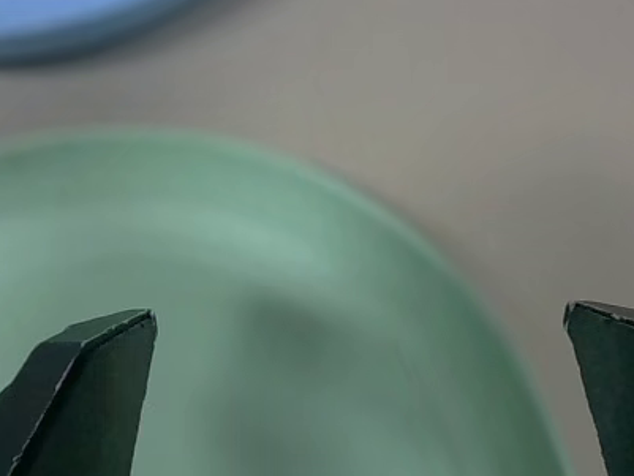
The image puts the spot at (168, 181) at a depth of 5.9 in.
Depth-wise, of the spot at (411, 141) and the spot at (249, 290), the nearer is the spot at (249, 290).
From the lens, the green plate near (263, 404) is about 5.4 in away.
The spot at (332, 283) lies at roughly 5.7 in from the camera.
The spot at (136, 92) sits 6.8 in from the camera.
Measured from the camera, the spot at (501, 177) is 6.6 in away.
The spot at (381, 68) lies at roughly 7.1 in from the camera.
